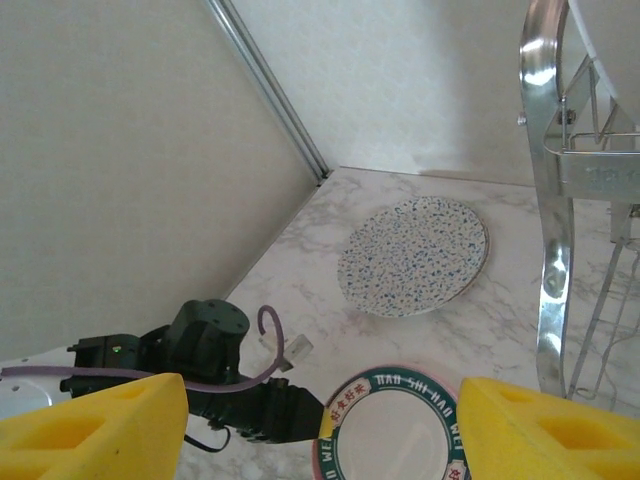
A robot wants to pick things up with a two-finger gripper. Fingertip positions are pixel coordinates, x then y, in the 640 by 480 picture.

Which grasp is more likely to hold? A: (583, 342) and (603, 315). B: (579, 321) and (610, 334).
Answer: B

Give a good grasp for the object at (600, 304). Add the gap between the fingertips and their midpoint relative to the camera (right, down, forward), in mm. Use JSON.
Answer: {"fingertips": [[574, 320], [614, 337]], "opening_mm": 41, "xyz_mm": [303, 95, 431]}

